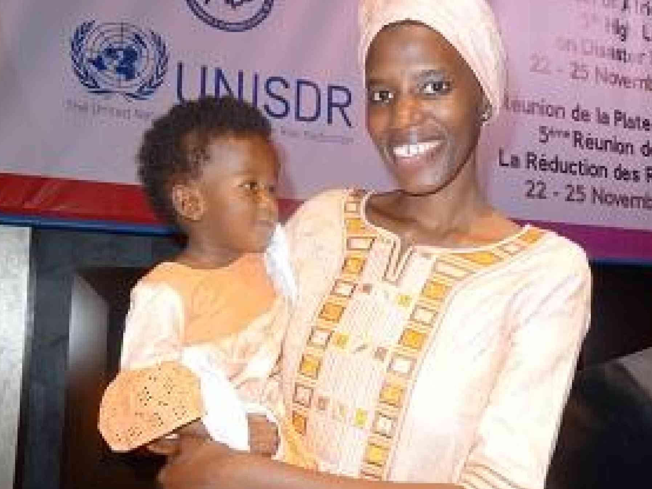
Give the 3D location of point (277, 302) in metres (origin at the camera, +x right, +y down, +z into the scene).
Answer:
(-0.07, 0.09, 1.37)

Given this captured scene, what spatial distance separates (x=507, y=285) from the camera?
1247 mm

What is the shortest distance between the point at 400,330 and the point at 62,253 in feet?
7.98

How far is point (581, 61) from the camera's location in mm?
3901

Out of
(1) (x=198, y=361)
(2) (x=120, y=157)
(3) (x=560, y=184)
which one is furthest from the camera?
(3) (x=560, y=184)

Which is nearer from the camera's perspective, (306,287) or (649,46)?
(306,287)

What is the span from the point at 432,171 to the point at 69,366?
2.39 m

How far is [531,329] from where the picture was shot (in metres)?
1.20

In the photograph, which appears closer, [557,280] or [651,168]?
[557,280]

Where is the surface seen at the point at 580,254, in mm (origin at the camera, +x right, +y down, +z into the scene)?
(365, 14, 1280)

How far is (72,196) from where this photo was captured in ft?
9.73

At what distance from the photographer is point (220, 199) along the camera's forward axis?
1.36m

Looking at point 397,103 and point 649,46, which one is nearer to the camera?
point 397,103

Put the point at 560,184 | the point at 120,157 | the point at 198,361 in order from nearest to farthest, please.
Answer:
the point at 198,361
the point at 120,157
the point at 560,184

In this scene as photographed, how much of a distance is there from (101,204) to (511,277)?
2037 millimetres

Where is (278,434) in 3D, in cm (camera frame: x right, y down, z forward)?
(-7, 27, 125)

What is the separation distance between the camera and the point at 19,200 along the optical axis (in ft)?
9.44

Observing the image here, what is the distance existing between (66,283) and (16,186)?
64 centimetres

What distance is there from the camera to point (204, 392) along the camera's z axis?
119 cm

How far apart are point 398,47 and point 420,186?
8.1 inches

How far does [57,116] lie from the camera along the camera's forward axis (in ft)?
9.60

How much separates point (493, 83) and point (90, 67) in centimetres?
199

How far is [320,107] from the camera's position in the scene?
3.30m
